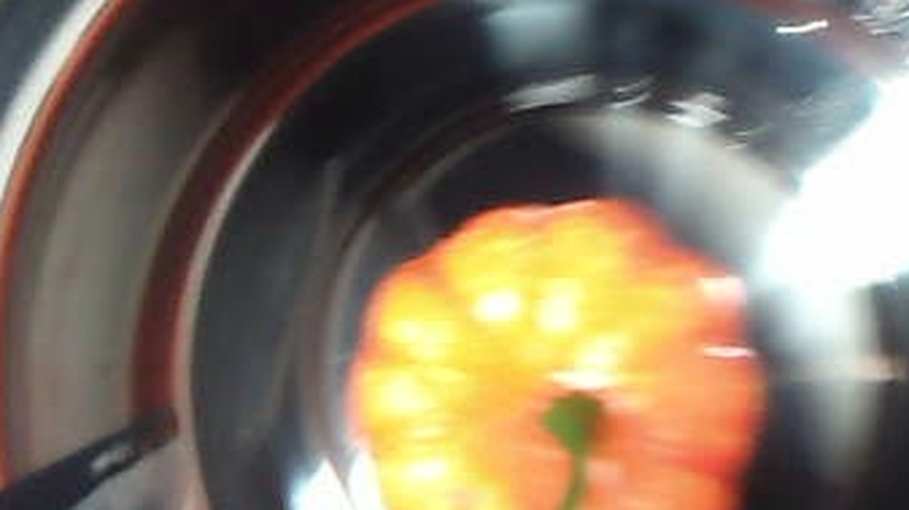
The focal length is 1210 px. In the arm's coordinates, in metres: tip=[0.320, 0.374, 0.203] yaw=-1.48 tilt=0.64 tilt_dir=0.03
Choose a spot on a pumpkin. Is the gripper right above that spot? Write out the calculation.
Pumpkin: pixel (556, 400)
Where the gripper would land: (591, 479)
Gap right in the image ≈ -0.007 m
Gap up in the image ≈ 0.014 m
Image right, in the arm's axes = (cos(yaw), sin(yaw)) = (cos(-1.48), sin(-1.48)) = (0.091, -0.996)
Image up, in the arm's axes = (-sin(yaw), cos(yaw)) = (0.996, 0.091)
Move = gap right × image right + gap up × image up = -0.007 × (0.091, -0.996) + 0.014 × (0.996, 0.091) = (0.013, 0.008) m
New position = tip + move = (0.320, 0.374) + (0.013, 0.008) = (0.333, 0.382) m
Length of the move = √(0.013² + 0.008²) = 0.015 m
Lined up (within 0.02 m)? 0.015 < 0.02, so yes
